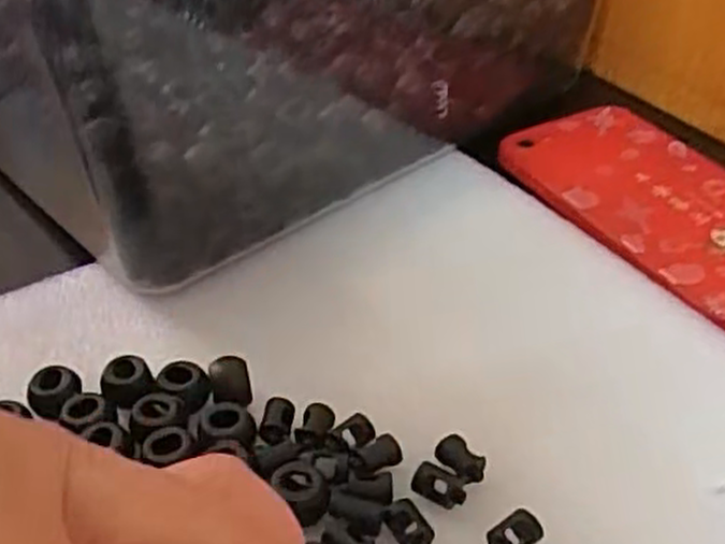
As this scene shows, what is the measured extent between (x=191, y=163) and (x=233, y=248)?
0.04m

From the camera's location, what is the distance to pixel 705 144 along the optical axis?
0.40 metres

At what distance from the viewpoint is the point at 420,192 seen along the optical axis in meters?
0.37

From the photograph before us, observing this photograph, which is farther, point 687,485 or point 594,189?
point 594,189

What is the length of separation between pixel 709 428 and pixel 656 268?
0.254ft

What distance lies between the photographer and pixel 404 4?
43.1 cm

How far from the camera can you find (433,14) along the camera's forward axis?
15.95 inches

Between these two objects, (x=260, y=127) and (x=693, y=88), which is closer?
(x=260, y=127)

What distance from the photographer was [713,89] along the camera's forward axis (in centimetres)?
40.8

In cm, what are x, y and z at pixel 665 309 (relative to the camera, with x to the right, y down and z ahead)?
(10.5, 1.3, 30.8)

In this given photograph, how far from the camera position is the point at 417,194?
1.206 feet

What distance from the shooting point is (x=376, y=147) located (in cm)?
36.5

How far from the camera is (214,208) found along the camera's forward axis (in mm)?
312

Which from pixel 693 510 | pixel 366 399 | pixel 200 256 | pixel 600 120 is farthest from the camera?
pixel 600 120

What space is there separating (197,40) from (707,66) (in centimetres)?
23.8

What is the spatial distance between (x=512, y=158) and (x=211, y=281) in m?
0.15

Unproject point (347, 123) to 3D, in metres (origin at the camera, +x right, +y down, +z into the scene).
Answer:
(-0.007, -0.061, 0.352)

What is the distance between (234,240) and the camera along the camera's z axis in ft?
1.07

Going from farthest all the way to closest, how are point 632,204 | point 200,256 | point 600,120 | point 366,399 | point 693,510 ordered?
point 600,120 → point 632,204 → point 200,256 → point 366,399 → point 693,510

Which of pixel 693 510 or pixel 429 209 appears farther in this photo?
pixel 429 209

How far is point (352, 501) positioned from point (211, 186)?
12.9cm

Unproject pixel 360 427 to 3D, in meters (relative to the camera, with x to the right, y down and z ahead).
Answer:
(-0.001, 0.047, 0.257)

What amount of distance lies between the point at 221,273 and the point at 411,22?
0.17 meters
